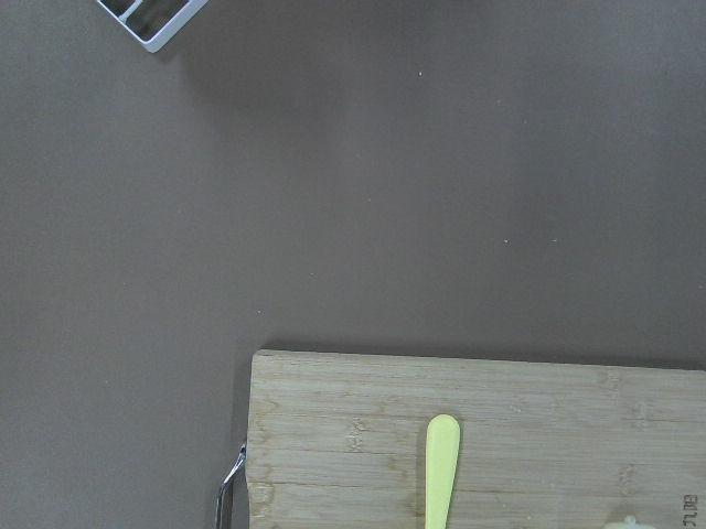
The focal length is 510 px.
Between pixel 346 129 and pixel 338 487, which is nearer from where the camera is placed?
pixel 338 487

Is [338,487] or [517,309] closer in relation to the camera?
[338,487]

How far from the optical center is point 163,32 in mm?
349

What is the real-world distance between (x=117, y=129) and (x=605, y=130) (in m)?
0.344

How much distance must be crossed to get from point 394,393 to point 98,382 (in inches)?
7.84

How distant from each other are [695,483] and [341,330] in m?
0.266

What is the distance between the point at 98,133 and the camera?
351 mm

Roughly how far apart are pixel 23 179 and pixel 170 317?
0.450 feet

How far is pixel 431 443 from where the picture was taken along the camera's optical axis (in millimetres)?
336

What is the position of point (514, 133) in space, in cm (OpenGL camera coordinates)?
(11.5, 9.6, -36.7)

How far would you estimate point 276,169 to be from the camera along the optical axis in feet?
1.170

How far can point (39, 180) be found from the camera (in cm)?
34.8

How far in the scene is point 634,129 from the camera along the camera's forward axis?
0.371 metres

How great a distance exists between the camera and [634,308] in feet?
1.205

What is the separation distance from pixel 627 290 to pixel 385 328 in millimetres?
176

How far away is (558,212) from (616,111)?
0.085m

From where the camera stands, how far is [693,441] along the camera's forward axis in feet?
1.154

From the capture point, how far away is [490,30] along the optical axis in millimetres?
367

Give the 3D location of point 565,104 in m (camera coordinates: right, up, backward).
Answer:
(0.152, 0.118, -0.369)

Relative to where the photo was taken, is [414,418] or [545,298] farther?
[545,298]

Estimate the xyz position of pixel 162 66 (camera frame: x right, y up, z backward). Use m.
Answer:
(-0.132, 0.139, -0.355)
